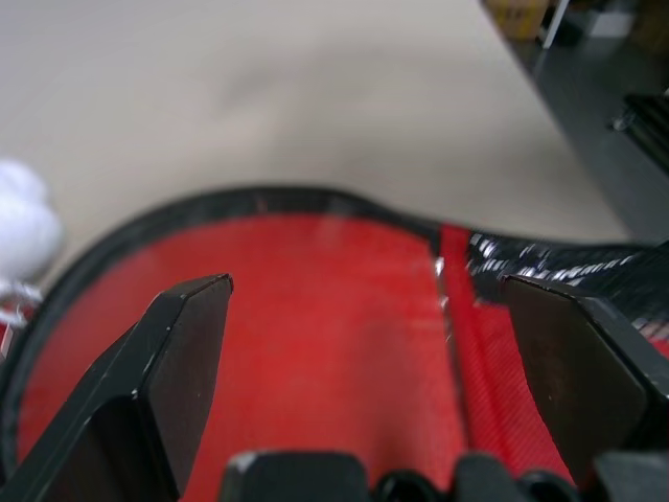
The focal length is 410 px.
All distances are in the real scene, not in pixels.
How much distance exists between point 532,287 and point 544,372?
0.061ft

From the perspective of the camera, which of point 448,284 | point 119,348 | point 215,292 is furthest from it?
point 448,284

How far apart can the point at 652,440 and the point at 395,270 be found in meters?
0.131

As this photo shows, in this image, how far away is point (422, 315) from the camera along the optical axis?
170mm

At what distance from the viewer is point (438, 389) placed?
146 millimetres

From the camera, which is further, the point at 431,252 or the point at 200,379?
the point at 431,252

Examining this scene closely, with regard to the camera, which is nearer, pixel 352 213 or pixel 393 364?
pixel 393 364

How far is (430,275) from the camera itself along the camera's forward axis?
0.186 meters

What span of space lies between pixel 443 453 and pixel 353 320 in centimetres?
5.9

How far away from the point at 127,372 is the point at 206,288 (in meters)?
0.027

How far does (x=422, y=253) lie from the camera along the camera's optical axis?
195mm

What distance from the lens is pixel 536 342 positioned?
0.289 ft

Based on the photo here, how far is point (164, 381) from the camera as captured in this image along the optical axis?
0.064m

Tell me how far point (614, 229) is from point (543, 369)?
18.1cm

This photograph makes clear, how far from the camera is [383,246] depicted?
0.651 feet

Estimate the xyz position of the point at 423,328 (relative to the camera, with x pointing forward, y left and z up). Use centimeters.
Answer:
(16.5, -3.6, -3.0)

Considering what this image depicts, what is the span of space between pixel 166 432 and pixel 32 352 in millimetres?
116

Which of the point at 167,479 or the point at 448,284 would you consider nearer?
the point at 167,479

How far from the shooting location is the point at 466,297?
173mm

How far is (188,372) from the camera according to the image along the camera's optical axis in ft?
0.241

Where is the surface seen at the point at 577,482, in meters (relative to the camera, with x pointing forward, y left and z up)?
(0.073, -0.043, -0.041)

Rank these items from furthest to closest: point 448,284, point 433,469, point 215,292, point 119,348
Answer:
point 448,284
point 433,469
point 215,292
point 119,348

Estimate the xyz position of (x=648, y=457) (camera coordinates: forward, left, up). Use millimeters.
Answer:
(53, -41, -27)
